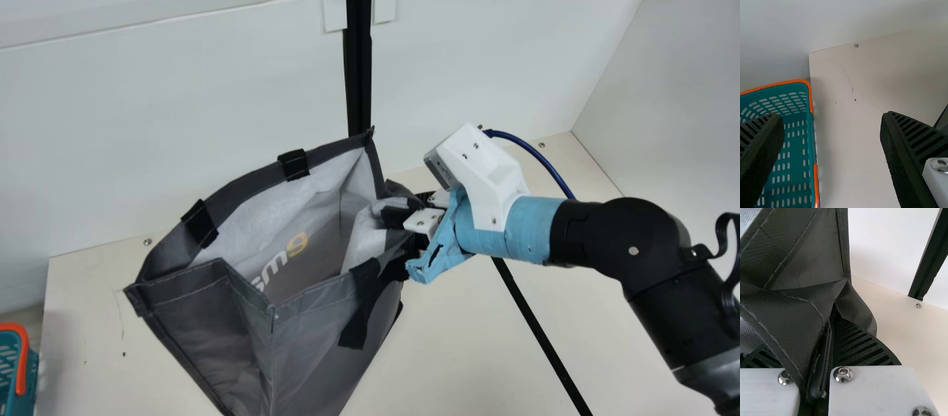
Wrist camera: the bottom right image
What's the 3D distance pixel [865, 257] to pixel [942, 246]? Answer: 178 millimeters.
Tell me how far into the scene pixel [904, 403] sits, measured from the camera. Answer: 57 millimeters.
Can you estimate how far pixel [920, 294] is from pixel [838, 372]? Answer: 439 millimeters.
In this picture, how far from the camera is pixel [862, 379]? Answer: 64 millimeters.
What's the distance to pixel [838, 372] from the camera position? Answer: 66 millimeters.
Depth check: which is nearer the camera, pixel [938, 216] or pixel [865, 257]? Answer: Pixel [938, 216].
how far away is pixel [862, 379] from pixel [938, 216] Answer: 322 millimeters.
